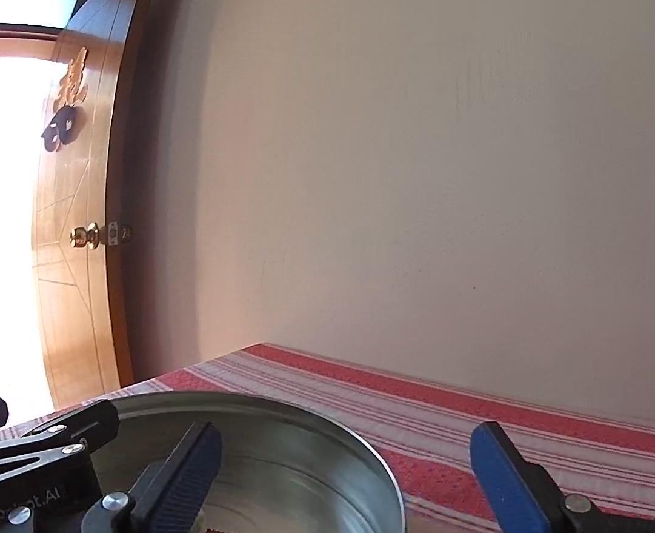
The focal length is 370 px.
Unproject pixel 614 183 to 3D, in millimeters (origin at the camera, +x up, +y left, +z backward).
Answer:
(117, -342, -348)

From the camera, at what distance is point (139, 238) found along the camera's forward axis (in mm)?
879

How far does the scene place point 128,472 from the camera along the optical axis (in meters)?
0.236

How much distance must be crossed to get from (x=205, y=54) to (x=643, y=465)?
1.044 m

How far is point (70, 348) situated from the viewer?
3.081 feet

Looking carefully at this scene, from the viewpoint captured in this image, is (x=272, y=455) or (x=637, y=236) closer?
(x=272, y=455)

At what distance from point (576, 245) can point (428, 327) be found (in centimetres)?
23.2

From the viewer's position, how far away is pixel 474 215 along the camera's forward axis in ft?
1.496

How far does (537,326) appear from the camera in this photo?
0.414 m

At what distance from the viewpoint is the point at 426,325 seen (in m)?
0.502

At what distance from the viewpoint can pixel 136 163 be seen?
901 millimetres

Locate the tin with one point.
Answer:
(392,489)

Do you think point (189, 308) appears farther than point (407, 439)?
Yes

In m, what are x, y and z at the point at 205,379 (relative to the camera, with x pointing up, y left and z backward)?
(-0.150, 0.169, -0.478)

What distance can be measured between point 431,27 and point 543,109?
0.208 meters

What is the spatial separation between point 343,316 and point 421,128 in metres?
0.304

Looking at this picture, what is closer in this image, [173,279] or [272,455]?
[272,455]

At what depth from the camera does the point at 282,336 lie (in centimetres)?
65.2
